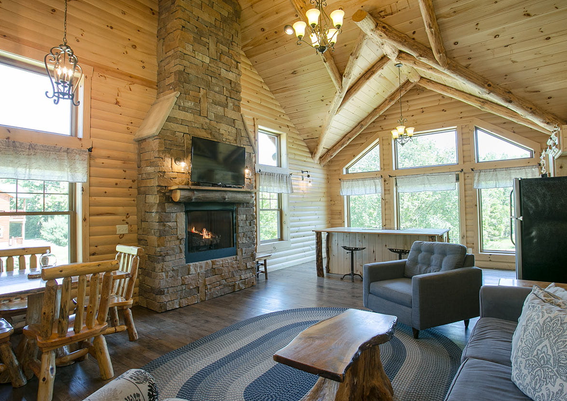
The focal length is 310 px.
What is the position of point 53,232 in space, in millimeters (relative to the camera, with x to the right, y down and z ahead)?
(-2762, 388, 3702)

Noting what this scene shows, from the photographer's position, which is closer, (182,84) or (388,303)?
(388,303)

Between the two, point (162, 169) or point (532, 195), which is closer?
point (532, 195)

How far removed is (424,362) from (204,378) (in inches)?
72.7

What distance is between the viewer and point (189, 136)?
178 inches

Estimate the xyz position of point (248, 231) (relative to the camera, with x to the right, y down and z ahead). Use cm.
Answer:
(-62, 54, 543)

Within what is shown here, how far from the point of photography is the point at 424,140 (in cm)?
773

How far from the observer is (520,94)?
17.7 ft

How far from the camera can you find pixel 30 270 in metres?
2.88

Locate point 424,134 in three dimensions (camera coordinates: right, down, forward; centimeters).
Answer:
(342, -161, 776)

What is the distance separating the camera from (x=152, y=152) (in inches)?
165

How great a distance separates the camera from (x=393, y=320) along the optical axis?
2477mm

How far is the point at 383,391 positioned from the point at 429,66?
5231 mm

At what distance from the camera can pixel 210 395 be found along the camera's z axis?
89.8 inches

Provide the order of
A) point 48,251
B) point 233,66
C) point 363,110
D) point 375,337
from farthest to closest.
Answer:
point 363,110 > point 233,66 > point 48,251 > point 375,337

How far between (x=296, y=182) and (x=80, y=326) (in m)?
5.72

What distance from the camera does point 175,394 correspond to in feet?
7.49

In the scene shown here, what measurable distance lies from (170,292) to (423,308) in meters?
3.06

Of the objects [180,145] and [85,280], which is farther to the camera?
[180,145]

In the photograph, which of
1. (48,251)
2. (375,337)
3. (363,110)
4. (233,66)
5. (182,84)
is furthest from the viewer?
(363,110)

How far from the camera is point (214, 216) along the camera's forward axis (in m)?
4.88

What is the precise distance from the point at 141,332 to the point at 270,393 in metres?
1.82

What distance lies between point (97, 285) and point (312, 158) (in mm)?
6509
